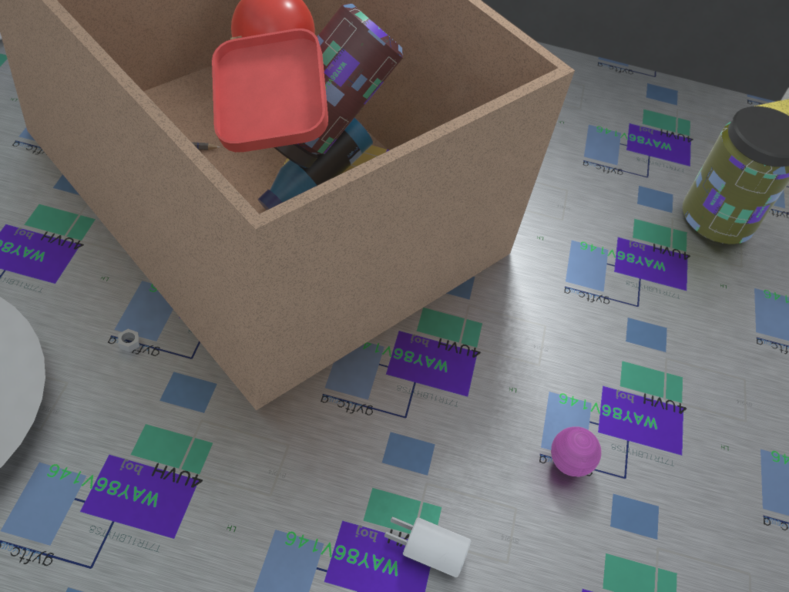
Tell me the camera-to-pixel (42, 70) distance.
It's 72.4 centimetres away.

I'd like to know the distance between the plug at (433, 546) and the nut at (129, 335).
Estimated: 31.1 centimetres.

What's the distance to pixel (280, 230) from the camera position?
Around 54.8 centimetres.

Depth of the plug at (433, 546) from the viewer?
Approximately 62.1 centimetres.

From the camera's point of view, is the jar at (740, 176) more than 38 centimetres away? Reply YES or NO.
YES

